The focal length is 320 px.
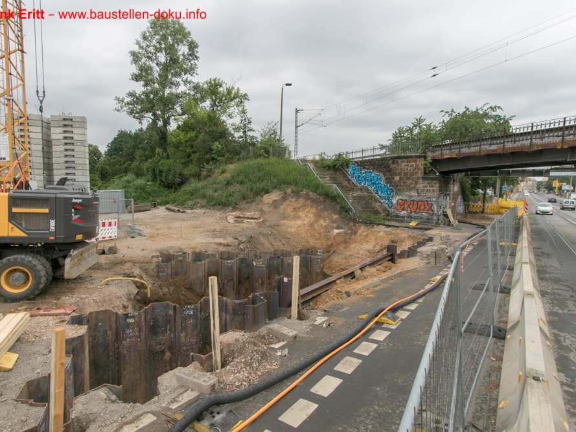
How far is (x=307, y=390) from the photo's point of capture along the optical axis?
4.01 m

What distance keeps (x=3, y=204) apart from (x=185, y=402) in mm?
6057

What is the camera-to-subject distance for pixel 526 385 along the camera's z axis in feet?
10.6

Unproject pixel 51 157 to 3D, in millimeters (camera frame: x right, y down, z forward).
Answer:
(-13000, -3244, 17034)

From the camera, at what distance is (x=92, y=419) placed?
12.4ft

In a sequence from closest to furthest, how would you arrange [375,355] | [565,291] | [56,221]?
[375,355]
[56,221]
[565,291]

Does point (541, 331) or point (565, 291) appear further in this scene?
point (565, 291)

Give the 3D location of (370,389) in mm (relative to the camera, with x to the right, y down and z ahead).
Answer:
(1033, 2189, 4061)

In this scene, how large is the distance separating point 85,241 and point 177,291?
268 cm

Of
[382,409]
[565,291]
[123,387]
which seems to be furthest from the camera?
[565,291]

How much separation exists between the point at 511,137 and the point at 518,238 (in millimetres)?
7802

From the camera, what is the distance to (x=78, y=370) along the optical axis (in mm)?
4830

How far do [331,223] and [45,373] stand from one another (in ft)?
59.9

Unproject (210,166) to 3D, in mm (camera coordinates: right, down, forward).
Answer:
(-7360, -4653, 29796)

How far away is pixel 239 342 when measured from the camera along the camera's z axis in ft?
17.4

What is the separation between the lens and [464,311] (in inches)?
244

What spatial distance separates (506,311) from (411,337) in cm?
263

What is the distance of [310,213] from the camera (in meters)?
21.6

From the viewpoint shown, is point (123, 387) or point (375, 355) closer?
point (375, 355)

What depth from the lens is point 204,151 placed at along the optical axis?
31633mm

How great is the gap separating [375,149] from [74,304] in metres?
22.6

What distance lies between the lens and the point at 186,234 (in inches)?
607
